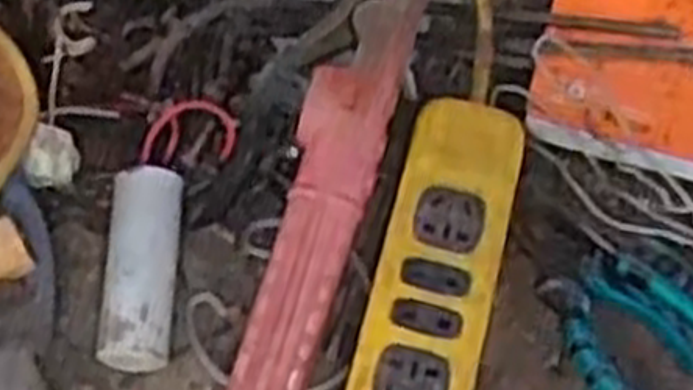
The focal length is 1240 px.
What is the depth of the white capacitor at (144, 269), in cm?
61.6
